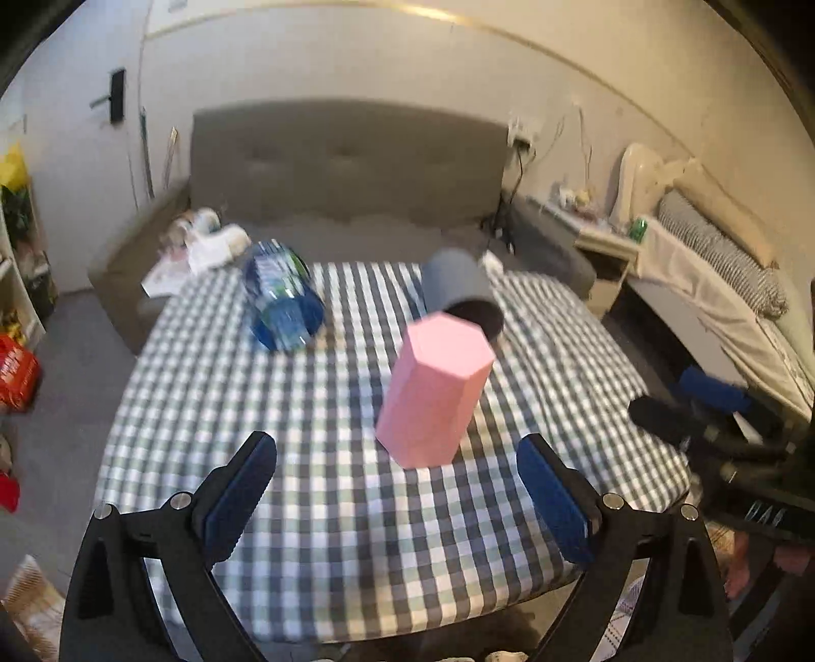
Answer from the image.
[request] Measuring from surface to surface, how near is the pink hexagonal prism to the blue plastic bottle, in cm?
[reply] 10.9
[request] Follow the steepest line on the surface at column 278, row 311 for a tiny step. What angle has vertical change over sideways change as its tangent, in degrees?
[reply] 74
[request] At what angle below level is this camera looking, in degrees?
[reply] 40
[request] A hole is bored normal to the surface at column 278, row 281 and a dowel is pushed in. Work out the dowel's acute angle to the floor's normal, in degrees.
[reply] 5
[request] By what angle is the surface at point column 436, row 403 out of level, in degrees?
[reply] 84
